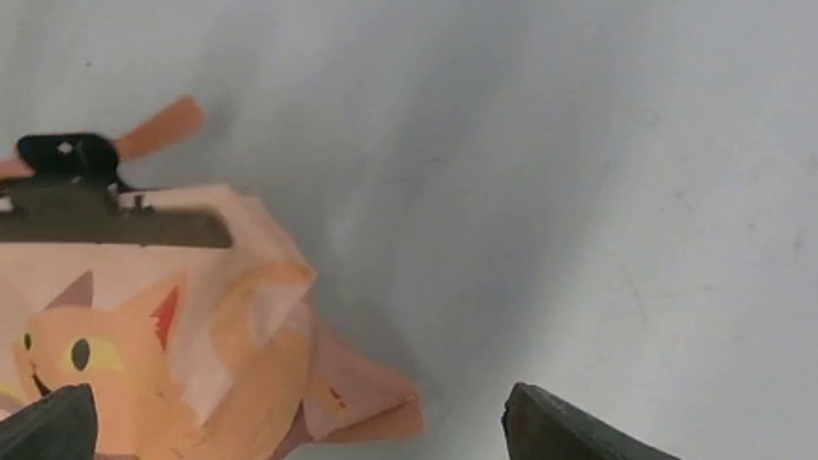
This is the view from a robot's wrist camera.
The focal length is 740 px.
> Compute the distance along the gripper's forward axis from the finger tips to the pink-beige litter bag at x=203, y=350. (Unit: m) No need to be exact. Tell me briefly.
0.08m in the pointing direction.
> In order to align with the pink-beige litter bag, should the arm translate left or right? Tell me briefly.
Left, I think.
